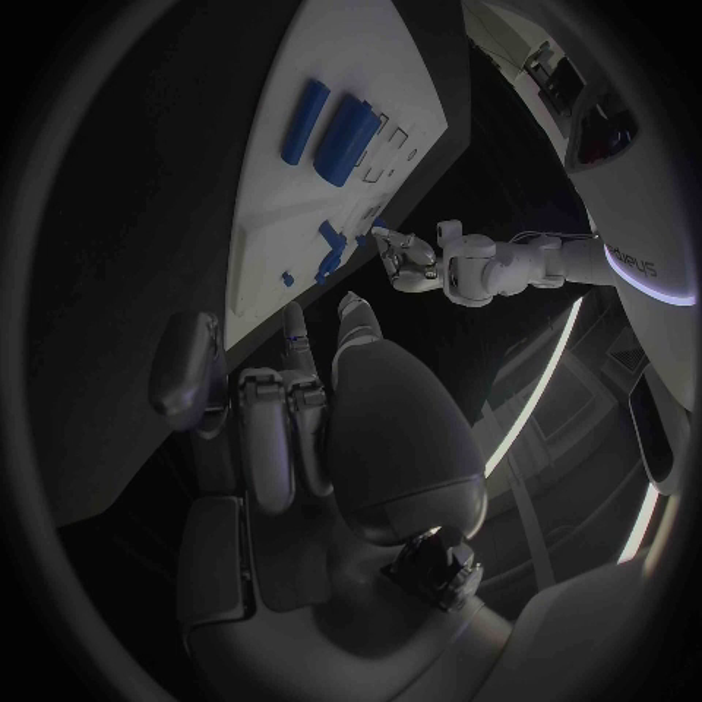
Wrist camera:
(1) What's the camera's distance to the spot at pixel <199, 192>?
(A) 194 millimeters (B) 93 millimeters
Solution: (B)
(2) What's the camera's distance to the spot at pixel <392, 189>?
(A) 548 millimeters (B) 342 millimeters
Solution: (B)
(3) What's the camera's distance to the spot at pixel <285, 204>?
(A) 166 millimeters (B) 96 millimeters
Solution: (A)
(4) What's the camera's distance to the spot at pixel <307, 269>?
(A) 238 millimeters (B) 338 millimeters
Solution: (B)
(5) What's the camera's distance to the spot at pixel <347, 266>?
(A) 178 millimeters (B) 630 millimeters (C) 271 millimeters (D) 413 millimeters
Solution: (B)
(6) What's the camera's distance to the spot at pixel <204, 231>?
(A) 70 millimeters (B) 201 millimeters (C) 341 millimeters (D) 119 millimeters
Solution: (D)
